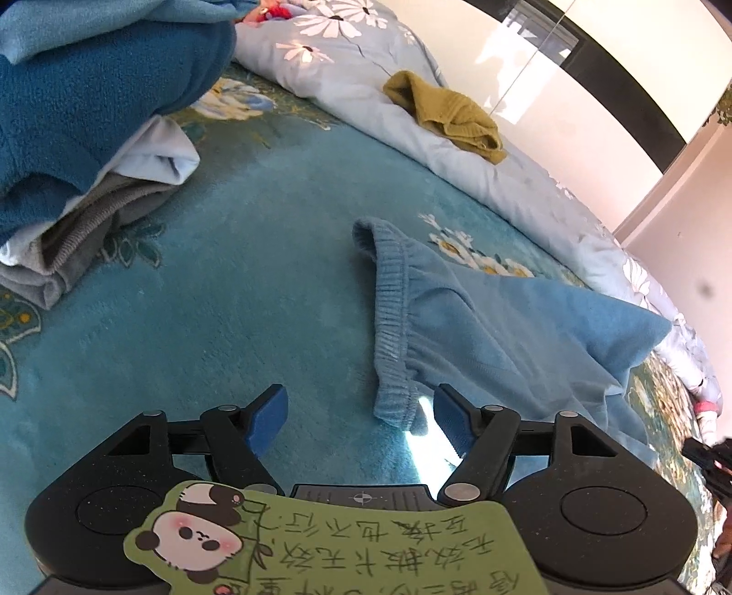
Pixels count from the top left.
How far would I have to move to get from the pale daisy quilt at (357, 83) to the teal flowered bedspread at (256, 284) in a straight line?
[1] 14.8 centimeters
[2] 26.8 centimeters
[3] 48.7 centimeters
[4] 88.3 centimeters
3
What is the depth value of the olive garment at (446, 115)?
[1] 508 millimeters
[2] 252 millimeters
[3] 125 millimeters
1
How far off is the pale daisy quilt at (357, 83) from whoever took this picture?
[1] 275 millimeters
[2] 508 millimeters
2
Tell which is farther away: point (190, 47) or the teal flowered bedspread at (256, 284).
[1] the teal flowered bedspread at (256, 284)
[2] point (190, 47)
1
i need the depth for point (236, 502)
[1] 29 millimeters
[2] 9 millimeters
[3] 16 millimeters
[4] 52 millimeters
4
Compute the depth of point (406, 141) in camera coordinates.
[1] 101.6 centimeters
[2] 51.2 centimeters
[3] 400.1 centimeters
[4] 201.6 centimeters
2
